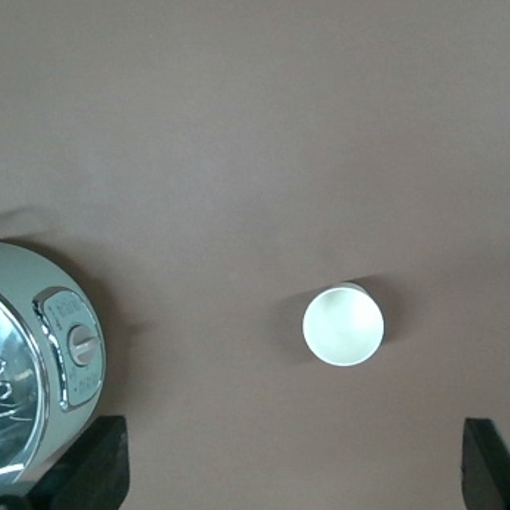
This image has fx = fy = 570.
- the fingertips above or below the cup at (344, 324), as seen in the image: below
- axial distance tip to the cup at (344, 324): 38 cm
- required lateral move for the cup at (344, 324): right
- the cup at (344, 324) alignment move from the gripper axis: right by 2 cm / down by 6 cm
